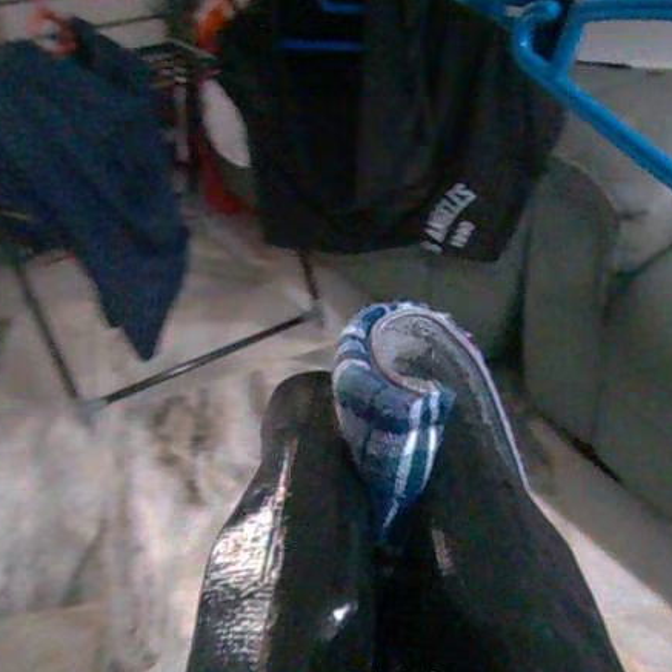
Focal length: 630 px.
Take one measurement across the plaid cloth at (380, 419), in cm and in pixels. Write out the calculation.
Real size: about 1.2 cm
Edge pixels: (337, 412), (441, 430)
Apparent size = sqrt((441 - 337)^2 + (430 - 412)^2) = 106 px
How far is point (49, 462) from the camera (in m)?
1.11
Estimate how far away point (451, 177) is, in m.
0.79
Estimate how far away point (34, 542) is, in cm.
98.3
